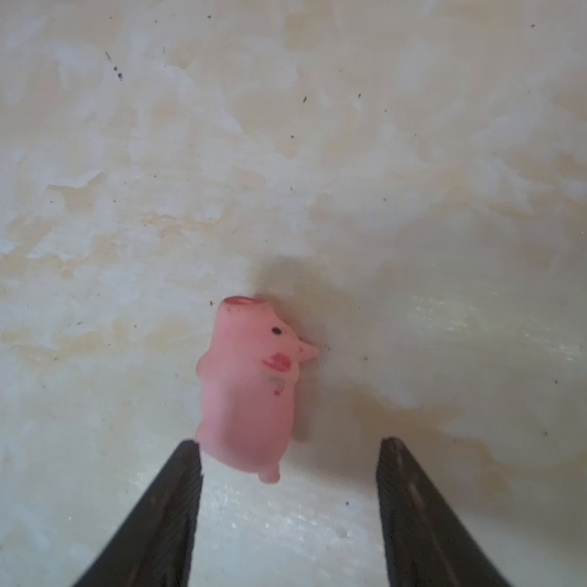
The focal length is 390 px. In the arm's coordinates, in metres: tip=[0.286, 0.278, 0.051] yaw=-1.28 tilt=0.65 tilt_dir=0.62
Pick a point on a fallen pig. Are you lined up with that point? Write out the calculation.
Fallen pig: pixel (249, 388)
Going straight down, the gripper lands at: (309, 414)
Error right in the image: about -0.012 m
Error up in the image: about 0.013 m
Image right, in the arm's axes = (cos(yaw), sin(yaw)) = (cos(-1.28), sin(-1.28)) = (0.287, -0.958)
Image up, in the arm's axes = (-sin(yaw), cos(yaw)) = (0.958, 0.287)
Move = error right * image right + error up * image up = -0.012 * (0.287, -0.958) + 0.013 * (0.958, 0.287) = (0.009, 0.015) m
Target = tip + move = (0.286, 0.278) + (0.009, 0.015) = (0.295, 0.293) m
Distance to move = sqrt(0.009^2 + 0.015^2) = 0.017 m
Lined up (within 0.02 m)? 0.017 < 0.02, so yes
